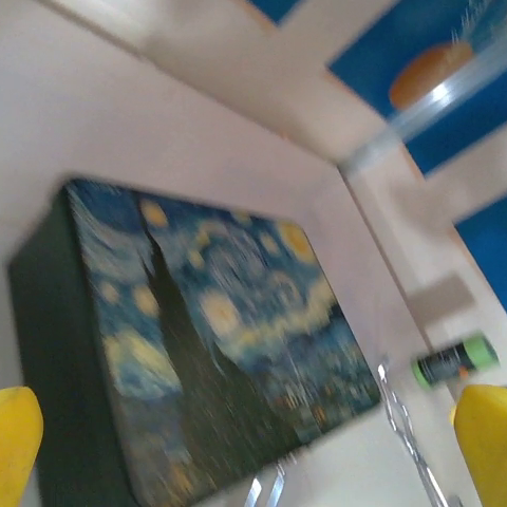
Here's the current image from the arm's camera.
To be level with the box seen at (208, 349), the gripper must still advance 11.6cm.
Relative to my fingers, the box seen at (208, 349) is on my left.
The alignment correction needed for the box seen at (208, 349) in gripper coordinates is 2.0cm left and 7.6cm down.
